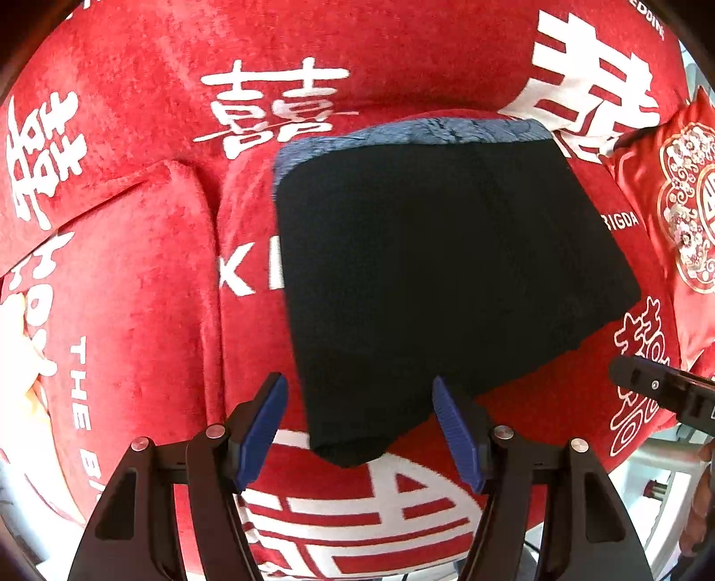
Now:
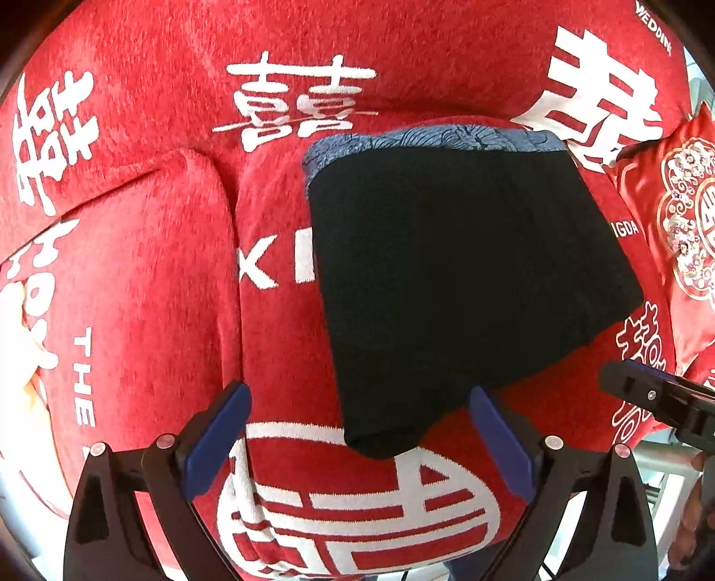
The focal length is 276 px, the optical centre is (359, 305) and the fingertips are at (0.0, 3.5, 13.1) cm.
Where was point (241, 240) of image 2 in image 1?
[222, 248]
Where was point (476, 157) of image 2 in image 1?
[449, 151]
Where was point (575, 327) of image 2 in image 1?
[564, 328]
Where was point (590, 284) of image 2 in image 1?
[577, 282]
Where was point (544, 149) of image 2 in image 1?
[527, 139]
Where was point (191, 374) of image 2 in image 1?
[176, 379]
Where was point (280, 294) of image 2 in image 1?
[257, 300]
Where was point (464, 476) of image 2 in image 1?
[443, 484]
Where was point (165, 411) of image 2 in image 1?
[152, 414]
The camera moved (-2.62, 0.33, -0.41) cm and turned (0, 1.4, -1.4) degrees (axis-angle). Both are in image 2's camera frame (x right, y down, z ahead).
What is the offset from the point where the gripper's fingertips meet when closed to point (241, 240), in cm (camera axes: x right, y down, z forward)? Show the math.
Match in image 1: (222, 248)
Lens distortion: too large to triangulate
Estimated depth ≈ 25.2 cm
Right of the camera ≈ -11.7 cm
Down from the camera ≈ -6.5 cm
Offset = (right, down, depth) − fingertips = (-11.7, -6.5, 25.2) − (0.0, 3.5, 13.1) = (-11.7, -10.0, 12.1) cm
Is that point where the fingertips would close? no
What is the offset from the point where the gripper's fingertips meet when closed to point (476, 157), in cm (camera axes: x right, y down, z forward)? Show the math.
Match in image 1: (449, 151)
Lens distortion: too large to triangulate
Estimated depth ≈ 17.5 cm
Right of the camera ≈ 8.9 cm
Down from the camera ≈ -11.2 cm
Offset = (right, down, depth) − fingertips = (8.9, -11.2, 17.5) − (0.0, 3.5, 13.1) = (8.9, -14.7, 4.4) cm
Is that point where the fingertips would close? no
